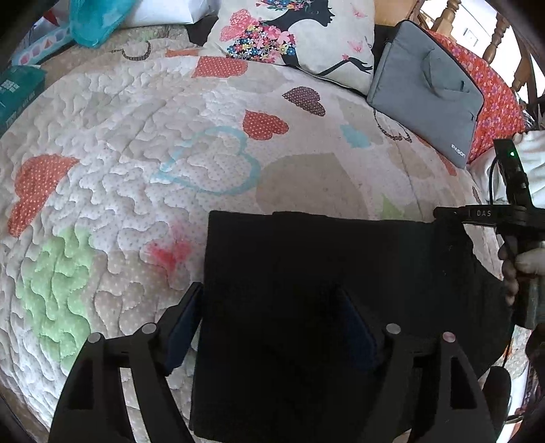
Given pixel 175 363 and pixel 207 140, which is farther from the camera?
pixel 207 140

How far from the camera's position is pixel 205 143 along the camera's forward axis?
186mm

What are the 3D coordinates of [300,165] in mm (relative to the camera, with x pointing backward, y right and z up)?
(-209, 30, 66)

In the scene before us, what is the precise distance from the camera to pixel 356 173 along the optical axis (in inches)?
9.12

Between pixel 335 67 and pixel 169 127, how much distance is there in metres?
0.348

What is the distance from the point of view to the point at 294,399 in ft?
0.295

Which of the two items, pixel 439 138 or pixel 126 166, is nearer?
pixel 126 166

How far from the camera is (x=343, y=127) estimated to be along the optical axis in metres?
0.285

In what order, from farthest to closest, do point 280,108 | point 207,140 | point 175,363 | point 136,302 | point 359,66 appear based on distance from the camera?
point 359,66, point 280,108, point 207,140, point 136,302, point 175,363

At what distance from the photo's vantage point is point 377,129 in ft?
1.045

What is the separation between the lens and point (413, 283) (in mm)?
148

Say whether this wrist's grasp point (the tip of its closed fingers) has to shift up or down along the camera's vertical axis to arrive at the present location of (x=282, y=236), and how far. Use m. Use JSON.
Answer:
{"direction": "up", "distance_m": 0.030}

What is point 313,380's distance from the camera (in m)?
0.098

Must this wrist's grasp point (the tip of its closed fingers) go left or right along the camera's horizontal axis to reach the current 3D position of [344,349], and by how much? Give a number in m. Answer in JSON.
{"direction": "right", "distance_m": 0.046}

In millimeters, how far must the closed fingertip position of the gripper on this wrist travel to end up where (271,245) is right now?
25

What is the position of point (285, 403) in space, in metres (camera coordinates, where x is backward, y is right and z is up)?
(-0.088, 0.008, -0.099)

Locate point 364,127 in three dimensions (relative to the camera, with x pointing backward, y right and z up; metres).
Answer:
(-0.306, 0.161, 0.176)

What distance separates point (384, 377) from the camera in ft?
0.149

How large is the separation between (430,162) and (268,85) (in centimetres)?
34.9

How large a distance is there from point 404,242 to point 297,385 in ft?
0.486

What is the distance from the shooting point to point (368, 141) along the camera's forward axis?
28.5 cm

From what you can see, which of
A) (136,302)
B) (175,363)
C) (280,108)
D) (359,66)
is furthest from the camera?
(359,66)

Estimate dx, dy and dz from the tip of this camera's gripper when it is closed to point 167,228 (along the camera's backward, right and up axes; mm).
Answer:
(-1, -72, 35)

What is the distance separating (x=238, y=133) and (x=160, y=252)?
0.495ft

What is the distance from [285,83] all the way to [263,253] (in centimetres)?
31.5

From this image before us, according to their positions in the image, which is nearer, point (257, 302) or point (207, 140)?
point (257, 302)

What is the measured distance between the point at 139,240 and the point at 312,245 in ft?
0.385
